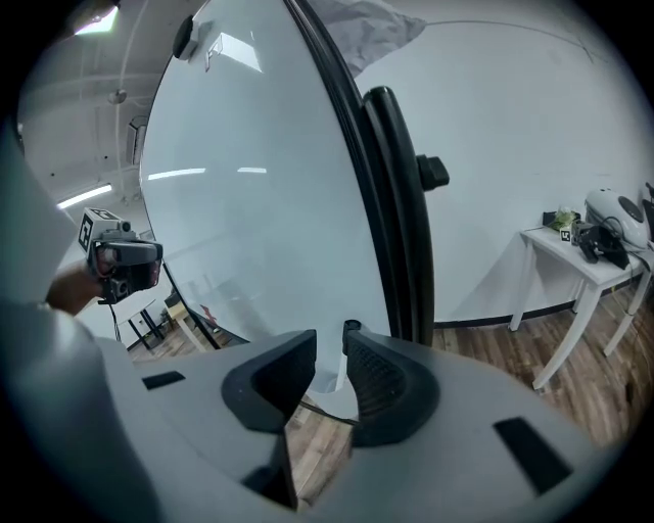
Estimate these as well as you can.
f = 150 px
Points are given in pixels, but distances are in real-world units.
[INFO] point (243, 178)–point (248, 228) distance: 6 cm
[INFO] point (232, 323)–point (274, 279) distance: 31 cm
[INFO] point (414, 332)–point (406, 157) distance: 14 cm
